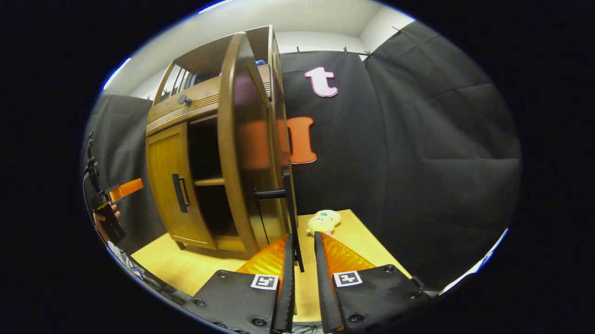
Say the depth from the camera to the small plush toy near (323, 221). 56.0 centimetres
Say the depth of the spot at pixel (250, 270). 7.2 centimetres
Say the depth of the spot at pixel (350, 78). 75.0 centimetres
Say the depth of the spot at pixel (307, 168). 81.5 centimetres
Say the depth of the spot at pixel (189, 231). 36.1 centimetres
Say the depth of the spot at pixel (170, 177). 32.9 centimetres
